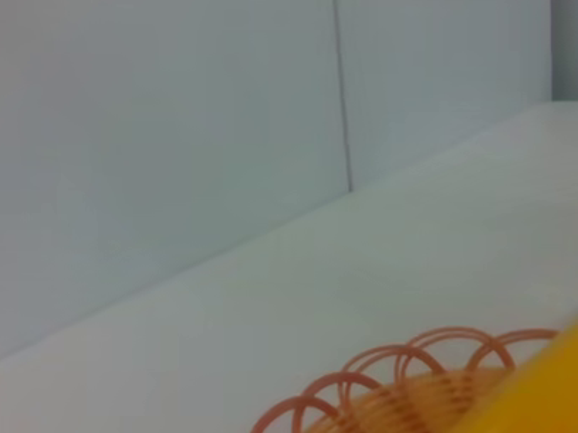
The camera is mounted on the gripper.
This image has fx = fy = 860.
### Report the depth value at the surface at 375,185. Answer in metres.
0.746

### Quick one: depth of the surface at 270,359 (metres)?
0.459

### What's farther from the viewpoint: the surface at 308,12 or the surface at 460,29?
surface at 460,29

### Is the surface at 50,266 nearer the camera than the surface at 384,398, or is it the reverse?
surface at 384,398

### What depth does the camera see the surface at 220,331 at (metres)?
0.500

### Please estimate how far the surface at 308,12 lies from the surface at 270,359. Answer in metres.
0.299

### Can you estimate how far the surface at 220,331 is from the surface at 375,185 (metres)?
0.286

